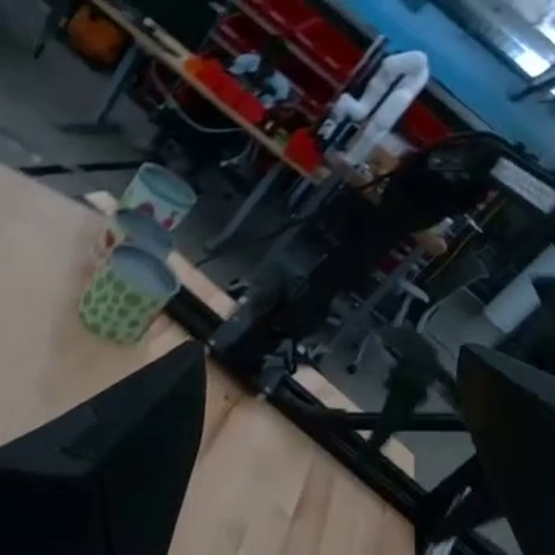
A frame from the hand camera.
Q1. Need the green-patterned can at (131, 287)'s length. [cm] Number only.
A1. 8.1

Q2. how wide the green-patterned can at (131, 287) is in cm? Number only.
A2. 5.7

